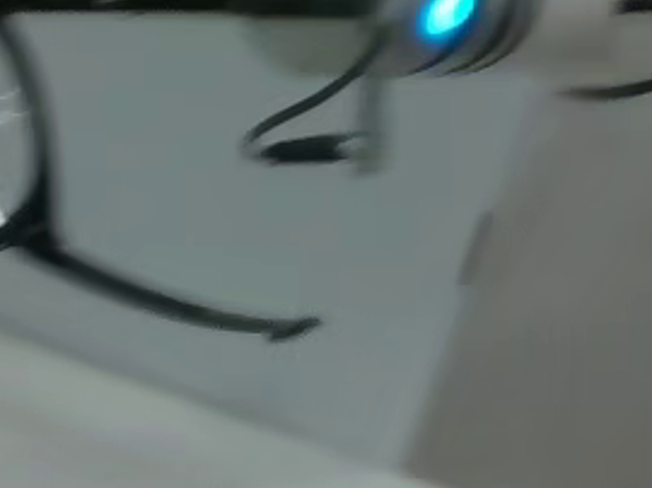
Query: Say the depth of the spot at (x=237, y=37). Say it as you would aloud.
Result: Eighty-two centimetres
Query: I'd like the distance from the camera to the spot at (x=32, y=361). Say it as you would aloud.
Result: Eighty-one centimetres
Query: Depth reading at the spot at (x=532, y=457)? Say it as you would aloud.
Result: One hundred seventy-three centimetres
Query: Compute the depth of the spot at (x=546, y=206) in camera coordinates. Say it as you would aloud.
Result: One hundred sixty-one centimetres
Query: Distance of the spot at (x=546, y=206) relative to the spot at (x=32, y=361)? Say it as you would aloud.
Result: Ninety centimetres
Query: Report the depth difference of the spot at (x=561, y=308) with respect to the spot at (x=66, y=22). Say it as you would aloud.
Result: Eighty-five centimetres
